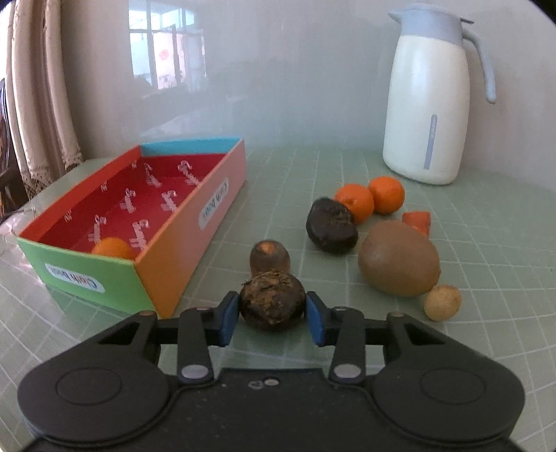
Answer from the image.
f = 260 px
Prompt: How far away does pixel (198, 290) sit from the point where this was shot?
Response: The range from the camera to pixel (198, 290) is 187 mm.

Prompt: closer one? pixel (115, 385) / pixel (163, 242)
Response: In this photo, of pixel (115, 385) and pixel (163, 242), the one closer to the camera is pixel (115, 385).

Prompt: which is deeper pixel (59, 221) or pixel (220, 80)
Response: Of the two, pixel (59, 221) and pixel (220, 80), the farther is pixel (220, 80).

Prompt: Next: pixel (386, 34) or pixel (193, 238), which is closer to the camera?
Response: Of pixel (386, 34) and pixel (193, 238), the camera is closer to pixel (193, 238).

